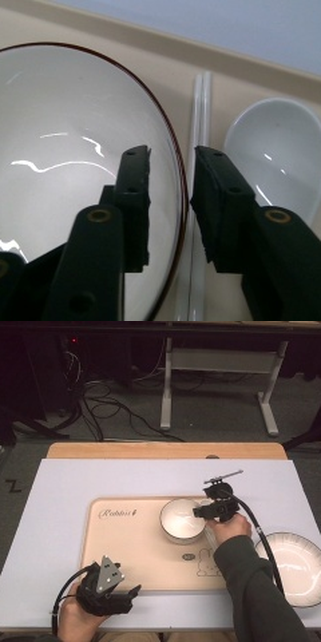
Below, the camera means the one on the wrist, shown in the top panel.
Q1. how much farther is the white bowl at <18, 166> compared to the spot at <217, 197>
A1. roughly 7.8 cm

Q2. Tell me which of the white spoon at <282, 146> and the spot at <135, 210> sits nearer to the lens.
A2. the spot at <135, 210>

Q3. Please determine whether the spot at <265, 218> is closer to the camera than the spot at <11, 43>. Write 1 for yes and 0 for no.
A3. 1

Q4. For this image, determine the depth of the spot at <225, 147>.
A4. roughly 12.9 cm

